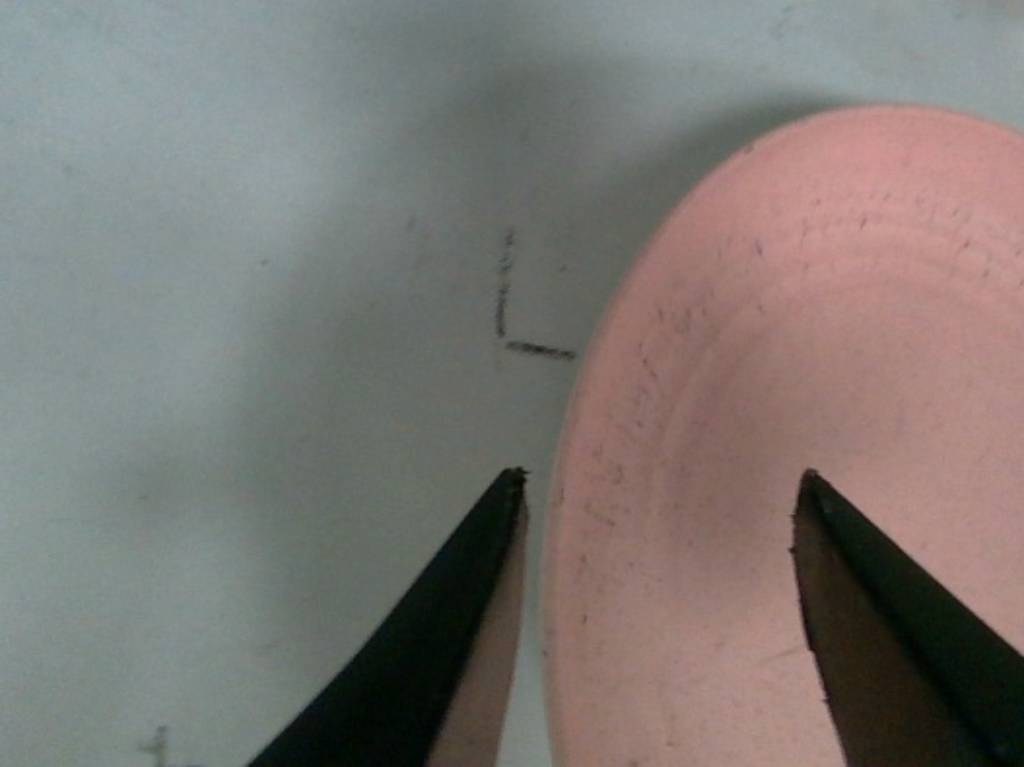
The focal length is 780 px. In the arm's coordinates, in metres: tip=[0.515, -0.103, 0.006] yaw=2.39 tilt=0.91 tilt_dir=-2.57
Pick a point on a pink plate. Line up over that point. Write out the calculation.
Pink plate: pixel (900, 301)
Spot straight below the gripper: (534, 511)
Offset right in the picture ~ 0.106 m
Offset up in the picture ~ 0.062 m
Picture right, in the arm's axes = (cos(yaw), sin(yaw)) = (cos(2.39), sin(2.39)) = (-0.731, 0.683)
Picture up, in the arm's axes = (-sin(yaw), cos(yaw)) = (-0.683, -0.731)
Move = offset right * picture right + offset up * picture up = 0.106 * (-0.731, 0.683) + 0.062 * (-0.683, -0.731) = (-0.120, 0.027) m
Target = tip + move = (0.515, -0.103) + (-0.120, 0.027) = (0.395, -0.076) m
Distance to move = sqrt((-0.120)**2 + 0.027**2) = 0.123 m
Lined up before the move (within 0.02 m)? 0.123 >= 0.02, so no
